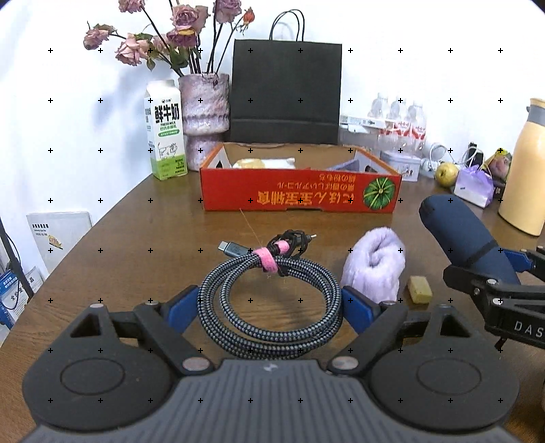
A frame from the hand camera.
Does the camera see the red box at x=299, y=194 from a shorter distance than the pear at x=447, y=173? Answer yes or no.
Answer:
yes
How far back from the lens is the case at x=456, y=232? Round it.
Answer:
16 cm
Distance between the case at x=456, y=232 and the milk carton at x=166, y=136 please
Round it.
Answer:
55 cm
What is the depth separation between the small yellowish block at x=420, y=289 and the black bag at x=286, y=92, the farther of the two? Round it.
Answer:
29 cm
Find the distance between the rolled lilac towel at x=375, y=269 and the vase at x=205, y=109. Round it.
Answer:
49 cm
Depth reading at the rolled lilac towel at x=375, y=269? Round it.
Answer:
19 cm
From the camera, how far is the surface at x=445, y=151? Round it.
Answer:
62 cm
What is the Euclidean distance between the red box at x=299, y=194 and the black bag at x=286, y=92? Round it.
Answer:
29 cm
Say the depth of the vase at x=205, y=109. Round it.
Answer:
51 cm
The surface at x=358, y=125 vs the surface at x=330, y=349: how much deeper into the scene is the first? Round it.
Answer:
37 cm
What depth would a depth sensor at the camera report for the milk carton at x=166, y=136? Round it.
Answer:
50 cm
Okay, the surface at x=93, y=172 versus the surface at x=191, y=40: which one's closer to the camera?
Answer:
the surface at x=191, y=40
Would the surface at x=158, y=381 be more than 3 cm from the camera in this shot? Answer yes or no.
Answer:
yes
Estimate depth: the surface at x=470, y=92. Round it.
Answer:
57 cm
